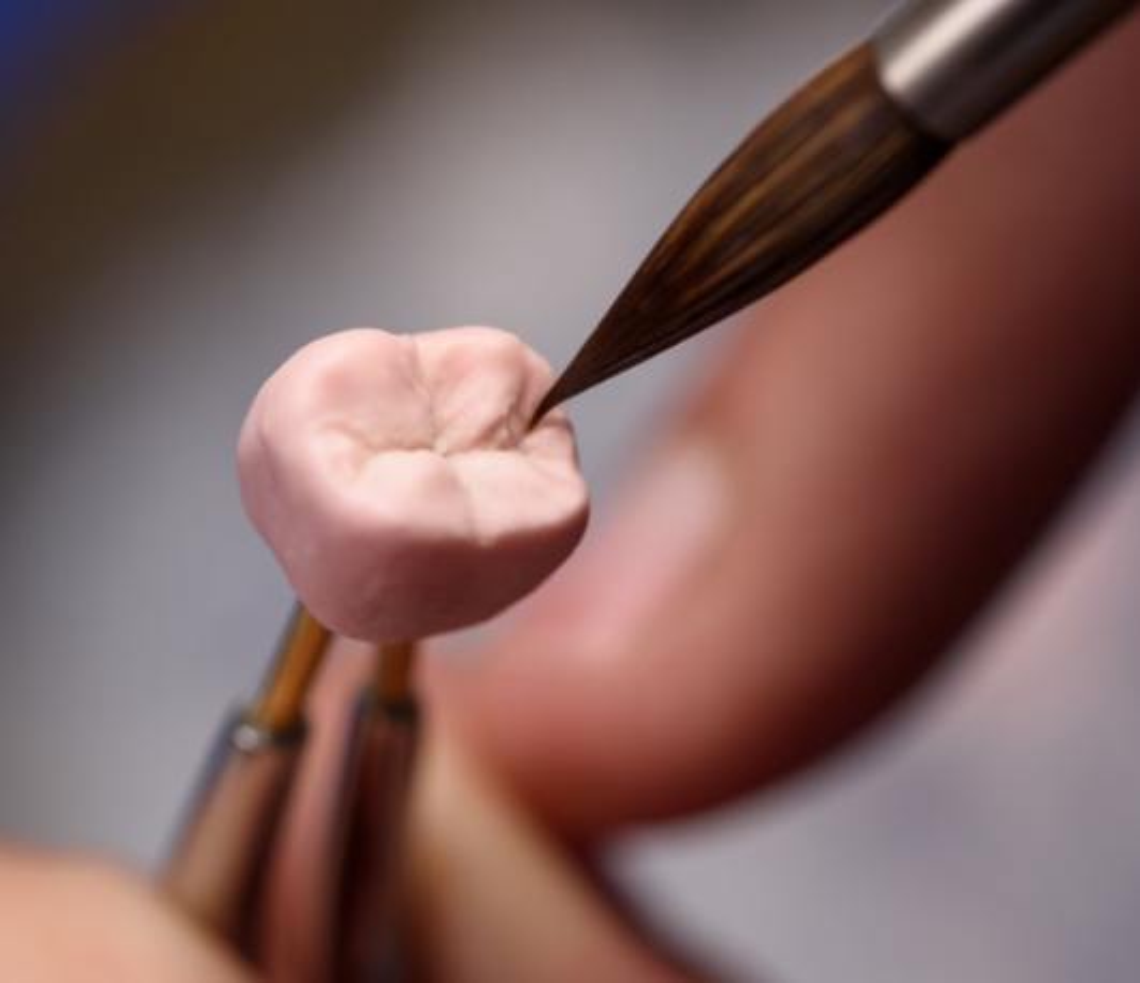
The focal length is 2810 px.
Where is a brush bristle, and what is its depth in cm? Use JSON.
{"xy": [763, 217], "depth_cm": 9.0}
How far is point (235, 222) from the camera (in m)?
0.115
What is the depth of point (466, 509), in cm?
8.4
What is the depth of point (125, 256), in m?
0.122
